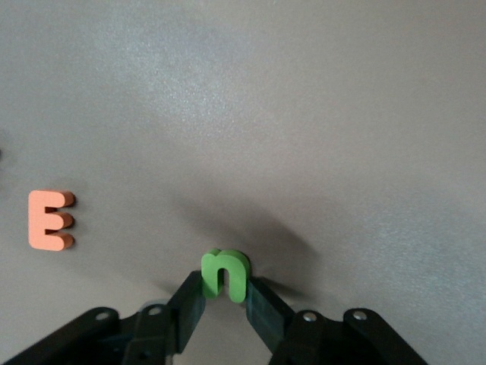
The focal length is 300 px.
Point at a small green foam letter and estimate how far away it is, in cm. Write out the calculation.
Pixel: (230, 260)
Endpoints: (201, 274), (248, 277)
Size in pixels = √((248 − 201)² + (277 − 274)²) = 47 px
Actual size ≈ 2.3 cm
Distance = focal length × actual size ÷ size in pixels = 300 × 2.3 ÷ 47 = 14.7 cm
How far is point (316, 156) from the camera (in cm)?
14.2
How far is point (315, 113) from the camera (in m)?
0.14
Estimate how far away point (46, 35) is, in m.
0.15
